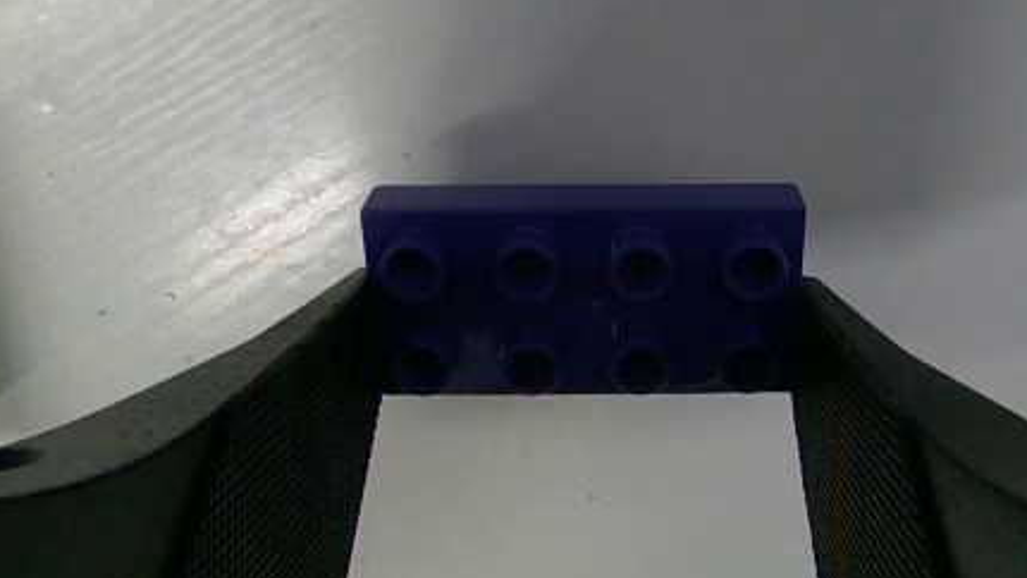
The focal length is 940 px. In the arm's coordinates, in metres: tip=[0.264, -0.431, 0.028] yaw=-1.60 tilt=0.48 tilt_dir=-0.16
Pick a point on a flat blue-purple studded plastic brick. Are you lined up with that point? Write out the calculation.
Flat blue-purple studded plastic brick: pixel (583, 280)
Spot straight below the gripper: (590, 289)
Offset right in the image ~ -0.001 m
Offset up in the image ~ 0.010 m
Image right, in the arm's axes = (cos(yaw), sin(yaw)) = (cos(-1.60), sin(-1.60)) = (-0.029, -1.000)
Image up, in the arm's axes = (-sin(yaw), cos(yaw)) = (1.000, -0.029)
Move = offset right * image right + offset up * image up = -0.001 * (-0.029, -1.000) + 0.010 * (1.000, -0.029) = (0.010, 0.001) m
Goal = tip + move = (0.264, -0.431) + (0.010, 0.001) = (0.274, -0.430) m
Distance to move = sqrt(0.010**2 + 0.001**2) = 0.010 m
Lined up (within 0.02 m)? 0.010 < 0.02, so yes
